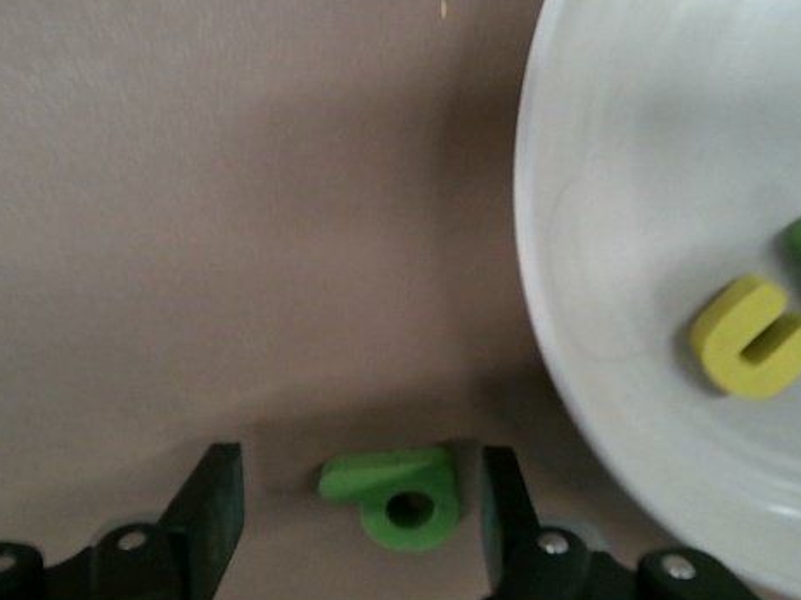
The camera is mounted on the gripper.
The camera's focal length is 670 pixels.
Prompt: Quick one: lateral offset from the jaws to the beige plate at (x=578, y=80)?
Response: right: 0.043 m

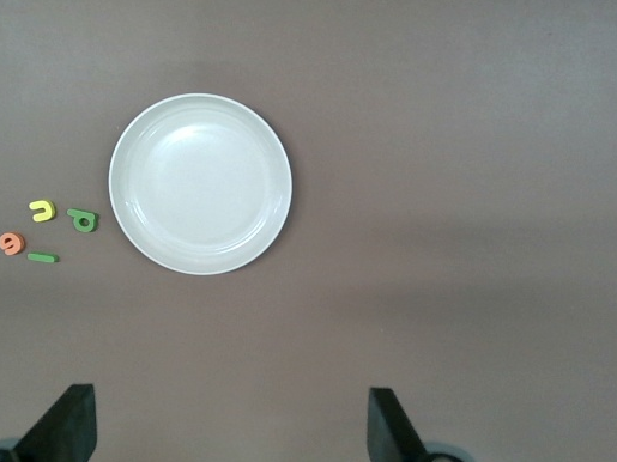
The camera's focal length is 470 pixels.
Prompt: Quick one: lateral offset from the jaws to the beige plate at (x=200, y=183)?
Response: left: 0.060 m

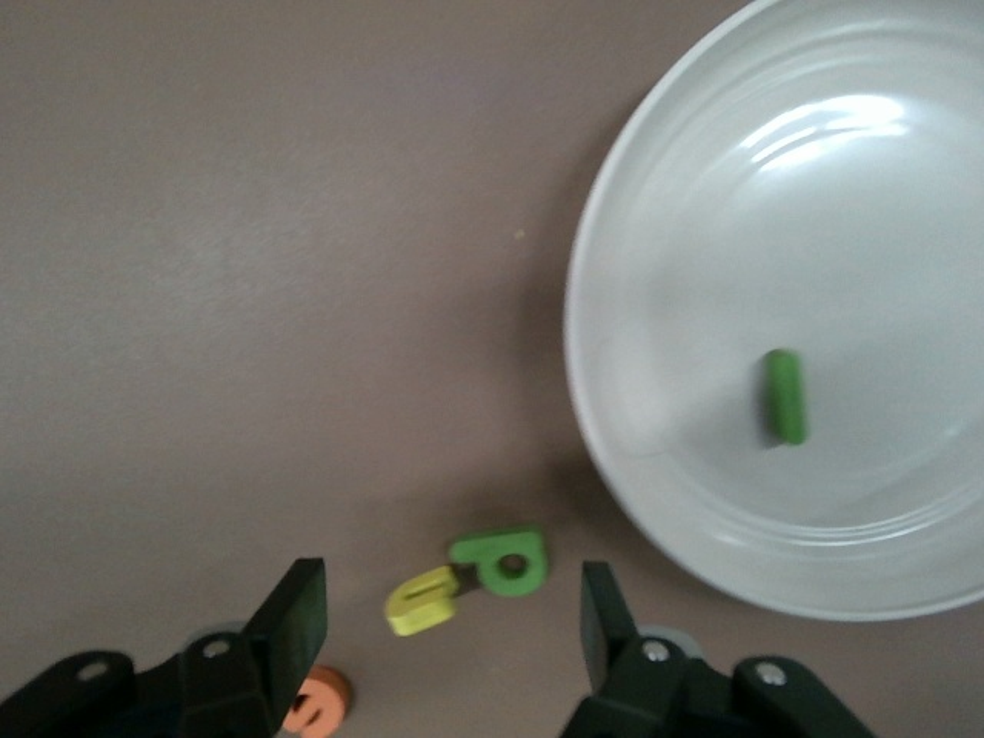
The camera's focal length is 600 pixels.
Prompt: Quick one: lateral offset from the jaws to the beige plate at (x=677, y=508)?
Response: right: 0.071 m

